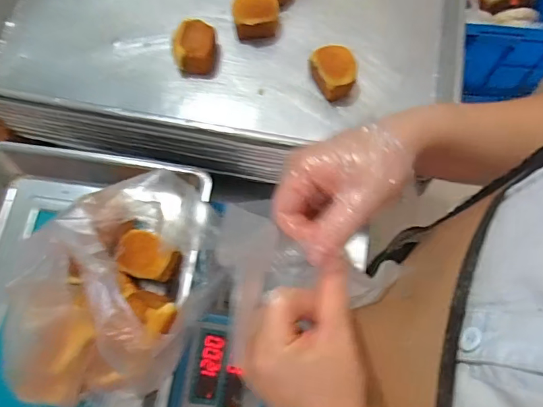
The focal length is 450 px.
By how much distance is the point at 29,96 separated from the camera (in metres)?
0.516

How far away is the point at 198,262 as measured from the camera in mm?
469

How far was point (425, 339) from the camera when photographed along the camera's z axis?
25.4 centimetres

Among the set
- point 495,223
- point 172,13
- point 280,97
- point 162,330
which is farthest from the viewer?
point 172,13

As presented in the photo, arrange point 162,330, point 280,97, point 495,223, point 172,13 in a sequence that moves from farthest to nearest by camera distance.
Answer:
point 172,13 > point 280,97 > point 162,330 > point 495,223

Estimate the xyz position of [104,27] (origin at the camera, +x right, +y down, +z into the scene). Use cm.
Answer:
(-22.5, -23.8, 60.1)

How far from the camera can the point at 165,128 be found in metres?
0.517

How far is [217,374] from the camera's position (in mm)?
508

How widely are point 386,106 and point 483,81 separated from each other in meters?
0.777

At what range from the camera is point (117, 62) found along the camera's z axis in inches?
22.90

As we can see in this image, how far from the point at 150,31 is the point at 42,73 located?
0.493 ft

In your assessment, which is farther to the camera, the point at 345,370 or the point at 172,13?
the point at 172,13

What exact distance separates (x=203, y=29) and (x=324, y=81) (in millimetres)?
167

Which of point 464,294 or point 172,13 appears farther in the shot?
point 172,13

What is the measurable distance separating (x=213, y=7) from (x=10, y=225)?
0.387m

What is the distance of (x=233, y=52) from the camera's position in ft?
1.949

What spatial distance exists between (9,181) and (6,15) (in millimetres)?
252

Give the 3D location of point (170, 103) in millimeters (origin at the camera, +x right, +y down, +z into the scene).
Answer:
(-126, -125, 555)

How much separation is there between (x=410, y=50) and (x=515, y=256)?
0.436m

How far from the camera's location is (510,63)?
1.131 metres

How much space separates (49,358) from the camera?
0.391 metres

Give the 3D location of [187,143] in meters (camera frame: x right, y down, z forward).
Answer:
(-0.103, -0.073, 0.546)

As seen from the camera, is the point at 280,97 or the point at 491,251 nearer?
the point at 491,251
